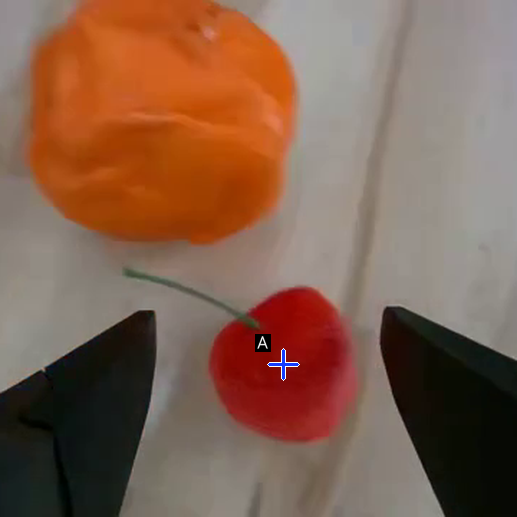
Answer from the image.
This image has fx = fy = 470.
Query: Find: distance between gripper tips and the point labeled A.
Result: Around 0.8 cm.
